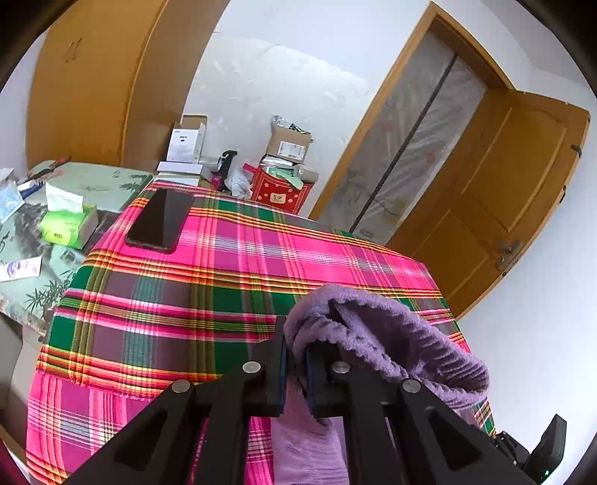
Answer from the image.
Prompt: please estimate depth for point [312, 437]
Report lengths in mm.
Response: 98 mm

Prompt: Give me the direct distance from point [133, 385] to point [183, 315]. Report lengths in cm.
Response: 10.1 cm

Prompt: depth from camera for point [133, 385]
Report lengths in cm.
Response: 15.1 cm

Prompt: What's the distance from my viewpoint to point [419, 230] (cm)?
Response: 155.4 cm

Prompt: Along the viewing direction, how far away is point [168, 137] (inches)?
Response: 37.4 in

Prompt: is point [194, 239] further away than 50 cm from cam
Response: no

